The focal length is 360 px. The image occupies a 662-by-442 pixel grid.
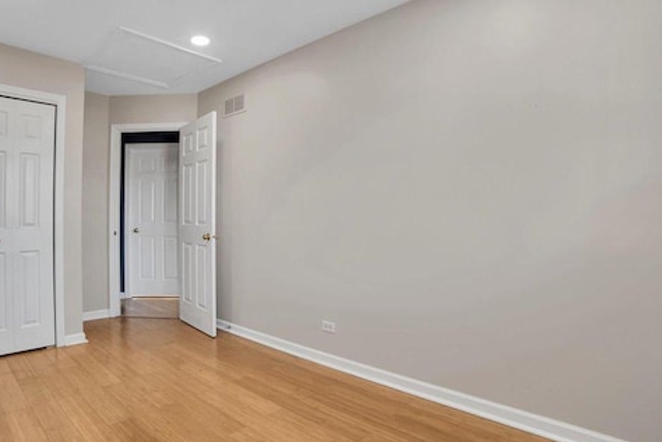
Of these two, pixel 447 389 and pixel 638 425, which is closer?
pixel 638 425

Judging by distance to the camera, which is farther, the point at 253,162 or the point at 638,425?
the point at 253,162

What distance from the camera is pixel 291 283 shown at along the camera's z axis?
3179mm

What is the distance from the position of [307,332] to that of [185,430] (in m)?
1.30

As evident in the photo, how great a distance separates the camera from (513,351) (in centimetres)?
216

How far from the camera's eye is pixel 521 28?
211 cm

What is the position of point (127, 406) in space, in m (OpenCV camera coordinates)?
(-1.27, 1.14, 2.13)

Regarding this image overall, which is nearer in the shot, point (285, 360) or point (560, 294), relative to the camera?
point (560, 294)

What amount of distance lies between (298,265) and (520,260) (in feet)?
5.52

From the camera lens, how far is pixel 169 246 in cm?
498

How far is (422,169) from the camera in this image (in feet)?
8.04

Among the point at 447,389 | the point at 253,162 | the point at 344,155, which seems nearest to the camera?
the point at 447,389

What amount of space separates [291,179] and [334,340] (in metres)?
1.40

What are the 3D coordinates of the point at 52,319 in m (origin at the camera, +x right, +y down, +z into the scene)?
(-2.54, 0.90, 3.02)

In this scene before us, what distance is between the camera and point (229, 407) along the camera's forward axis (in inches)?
86.6

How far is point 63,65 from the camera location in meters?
3.03

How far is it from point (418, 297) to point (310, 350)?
43.2 inches

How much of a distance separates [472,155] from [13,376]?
11.6 ft

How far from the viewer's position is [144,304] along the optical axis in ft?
15.4

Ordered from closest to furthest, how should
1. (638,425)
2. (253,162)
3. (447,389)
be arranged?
(638,425) < (447,389) < (253,162)

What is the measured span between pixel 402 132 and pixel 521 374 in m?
1.61

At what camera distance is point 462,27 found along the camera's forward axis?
2.28 m

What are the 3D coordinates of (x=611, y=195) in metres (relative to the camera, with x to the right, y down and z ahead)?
(1.34, -0.13, 1.90)
